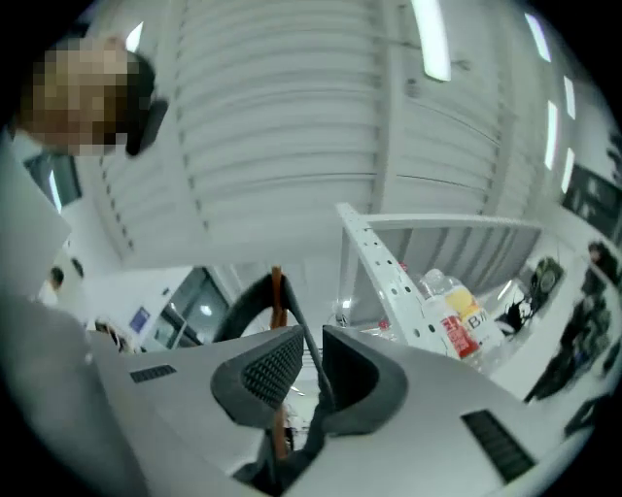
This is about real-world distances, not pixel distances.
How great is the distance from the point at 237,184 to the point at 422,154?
6.066ft

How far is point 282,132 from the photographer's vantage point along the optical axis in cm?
102.7

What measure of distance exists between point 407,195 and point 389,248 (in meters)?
1.335

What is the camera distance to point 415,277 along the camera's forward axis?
54.5cm

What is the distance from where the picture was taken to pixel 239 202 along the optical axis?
1339mm

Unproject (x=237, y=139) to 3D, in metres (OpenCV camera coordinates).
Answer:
(-0.637, -0.968, 1.022)

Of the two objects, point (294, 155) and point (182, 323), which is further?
point (182, 323)

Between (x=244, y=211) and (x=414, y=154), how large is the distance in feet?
5.895

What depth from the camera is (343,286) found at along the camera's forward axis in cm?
60.1

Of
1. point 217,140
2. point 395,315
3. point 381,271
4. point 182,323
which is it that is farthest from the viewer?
point 182,323

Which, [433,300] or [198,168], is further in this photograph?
[198,168]

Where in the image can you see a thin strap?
(243,306)

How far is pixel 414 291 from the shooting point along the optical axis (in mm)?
168

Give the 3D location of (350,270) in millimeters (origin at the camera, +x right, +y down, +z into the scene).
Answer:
(143, 73, 524)

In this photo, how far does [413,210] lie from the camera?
1457 millimetres

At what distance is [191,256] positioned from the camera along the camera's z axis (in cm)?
139.6

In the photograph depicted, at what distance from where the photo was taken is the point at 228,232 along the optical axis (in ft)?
4.858

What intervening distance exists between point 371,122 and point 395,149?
0.326 meters
